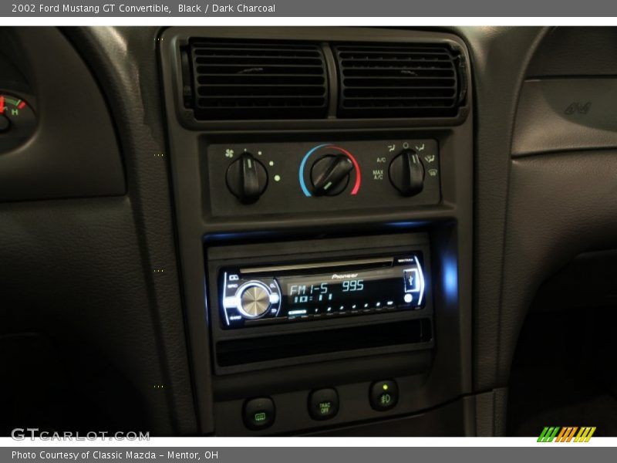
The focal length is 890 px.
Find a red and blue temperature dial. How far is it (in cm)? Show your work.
Location: (328, 171)
Endpoints: (298, 171), (359, 171)
Apparent size = 359 − 298 = 61 px
True size ≈ 5.1 cm
Distance = focal length × true size ÷ apparent size = 890 × 5.1 ÷ 61 = 74.4 cm
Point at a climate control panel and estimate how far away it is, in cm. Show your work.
Location: (321, 176)
Endpoints: (208, 180), (439, 174)
Apparent size = √((439 − 208)² + (180 − 174)²) = 231 px
True size ≈ 19.3 cm
Distance = focal length × true size ÷ apparent size = 890 × 19.3 ÷ 231 = 74.4 cm
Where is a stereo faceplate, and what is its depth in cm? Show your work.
Location: (320, 270)
Endpoints: (209, 312), (431, 287)
Apparent size = √((431 − 209)² + (312 − 287)²) = 223 px
True size ≈ 19.2 cm
Distance = focal length × true size ÷ apparent size = 890 × 19.2 ÷ 223 = 76.6 cm
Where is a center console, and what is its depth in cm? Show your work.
Location: (322, 225)
Endpoints: (298, 28), (350, 432)
Apparent size = √((350 − 298)² + (432 − 28)²) = 407 px
True size ≈ 34.5 cm
Distance = focal length × true size ÷ apparent size = 890 × 34.5 ÷ 407 = 75.4 cm
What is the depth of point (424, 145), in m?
0.772
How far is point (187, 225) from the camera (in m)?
0.717
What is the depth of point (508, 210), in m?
0.785
